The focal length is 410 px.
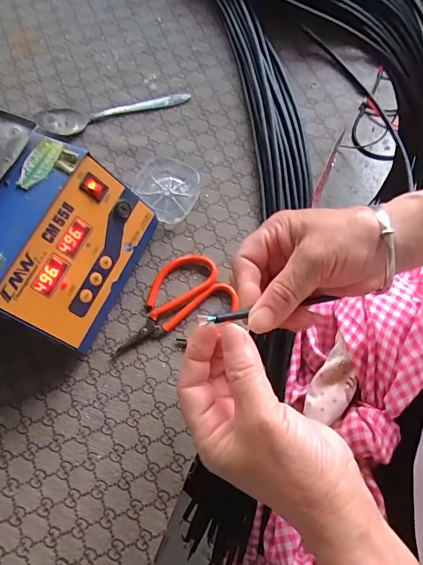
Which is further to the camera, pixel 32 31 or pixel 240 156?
pixel 32 31

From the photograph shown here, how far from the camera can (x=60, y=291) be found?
0.313 meters

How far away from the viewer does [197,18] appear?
460mm

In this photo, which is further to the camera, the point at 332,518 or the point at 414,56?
the point at 414,56

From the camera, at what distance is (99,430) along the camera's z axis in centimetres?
32.8

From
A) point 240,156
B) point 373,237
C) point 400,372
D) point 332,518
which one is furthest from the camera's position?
point 240,156

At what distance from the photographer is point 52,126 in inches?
16.50

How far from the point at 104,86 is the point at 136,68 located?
3.9 centimetres

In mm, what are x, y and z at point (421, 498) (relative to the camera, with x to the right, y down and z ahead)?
(144, 148, 285)

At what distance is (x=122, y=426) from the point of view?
1.079 ft

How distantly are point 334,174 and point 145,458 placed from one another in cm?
92.9

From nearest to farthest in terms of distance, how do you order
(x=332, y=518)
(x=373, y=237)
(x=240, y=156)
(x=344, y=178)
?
(x=332, y=518) → (x=373, y=237) → (x=240, y=156) → (x=344, y=178)

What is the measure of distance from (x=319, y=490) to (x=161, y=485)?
0.518 feet

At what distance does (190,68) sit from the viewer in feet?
1.460

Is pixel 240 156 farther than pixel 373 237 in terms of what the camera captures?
Yes

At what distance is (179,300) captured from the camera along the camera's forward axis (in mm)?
360

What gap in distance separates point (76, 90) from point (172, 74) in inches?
4.05

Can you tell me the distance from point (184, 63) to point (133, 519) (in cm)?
43.5

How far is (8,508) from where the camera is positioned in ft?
1.015

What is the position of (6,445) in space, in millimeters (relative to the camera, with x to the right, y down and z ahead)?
(-161, 128, 325)

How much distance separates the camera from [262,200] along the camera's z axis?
392mm

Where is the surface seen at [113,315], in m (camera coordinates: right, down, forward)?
(-0.086, 0.029, 0.362)
